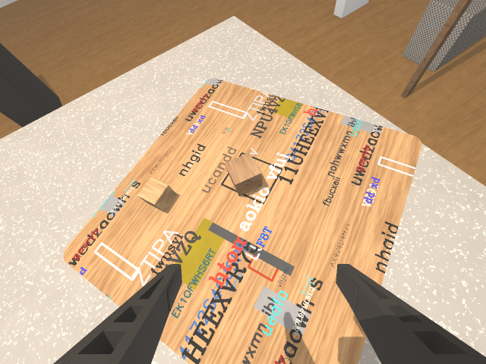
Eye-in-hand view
How far away from the viewer does the spot at (178, 38) sit?
=> 208 cm
how far away is the spot at (362, 184) from the camera in this shot
=> 36 cm
Estimate how far from the lens the block at (244, 173) is.
=> 34 cm
Let me know the depth of the spot at (389, 123).
=> 41 cm
Determine whether the spot at (355, 49) or the spot at (439, 176) is closer to the camera.
=> The spot at (439, 176)
Distance of the spot at (209, 303) from the lens?
=> 31 cm
How much is the distance from the block at (244, 173) to the spot at (116, 266)?
=> 24 cm
I need the actual distance from the spot at (362, 184) to the spot at (209, 303), not the on-screen one.
=> 29 cm
